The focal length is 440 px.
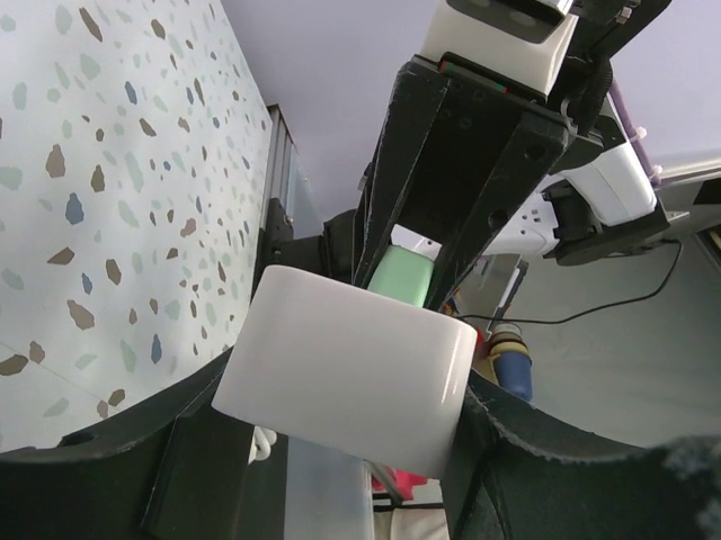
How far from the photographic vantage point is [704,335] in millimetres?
2619

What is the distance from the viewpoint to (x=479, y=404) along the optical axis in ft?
0.294

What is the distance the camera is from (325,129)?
0.740 meters

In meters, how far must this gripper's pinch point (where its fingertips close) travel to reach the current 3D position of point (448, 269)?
0.074

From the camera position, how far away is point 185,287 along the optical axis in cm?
34.6

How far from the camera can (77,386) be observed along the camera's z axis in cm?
22.4

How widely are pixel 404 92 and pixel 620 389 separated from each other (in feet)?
9.515

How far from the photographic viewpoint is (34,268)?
0.693 ft

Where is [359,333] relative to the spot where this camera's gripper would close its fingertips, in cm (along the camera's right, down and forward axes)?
(0.7, -1.3, -6.3)

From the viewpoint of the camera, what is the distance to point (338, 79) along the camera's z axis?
66.9 cm

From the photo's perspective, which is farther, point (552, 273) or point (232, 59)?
point (552, 273)

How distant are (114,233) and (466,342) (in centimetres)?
25.9

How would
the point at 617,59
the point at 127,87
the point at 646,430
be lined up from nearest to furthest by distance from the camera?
1. the point at 127,87
2. the point at 617,59
3. the point at 646,430

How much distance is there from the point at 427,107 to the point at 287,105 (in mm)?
582

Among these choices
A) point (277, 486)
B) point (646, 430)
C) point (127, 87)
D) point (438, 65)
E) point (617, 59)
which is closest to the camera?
point (438, 65)

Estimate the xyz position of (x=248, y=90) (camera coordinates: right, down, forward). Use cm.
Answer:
(-16.0, -24.6, 58.6)

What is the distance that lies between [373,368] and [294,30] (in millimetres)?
642

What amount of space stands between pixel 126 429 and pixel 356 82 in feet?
2.241

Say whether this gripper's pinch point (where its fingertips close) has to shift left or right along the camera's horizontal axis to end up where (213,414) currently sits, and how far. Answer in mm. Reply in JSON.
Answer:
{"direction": "left", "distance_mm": 25}

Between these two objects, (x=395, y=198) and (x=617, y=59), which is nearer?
(x=395, y=198)

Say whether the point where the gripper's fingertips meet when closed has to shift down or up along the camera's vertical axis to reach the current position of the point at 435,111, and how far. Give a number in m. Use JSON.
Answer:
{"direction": "up", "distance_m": 0.089}

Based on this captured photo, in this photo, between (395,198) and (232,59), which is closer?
(395,198)

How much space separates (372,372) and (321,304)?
1.7cm

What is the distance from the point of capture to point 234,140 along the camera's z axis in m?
0.506

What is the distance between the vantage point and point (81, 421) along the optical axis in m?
0.222

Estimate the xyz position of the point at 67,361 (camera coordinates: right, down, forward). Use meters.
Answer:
(-0.153, 0.045, 0.220)

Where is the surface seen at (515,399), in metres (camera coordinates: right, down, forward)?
(0.031, 0.027, 0.093)
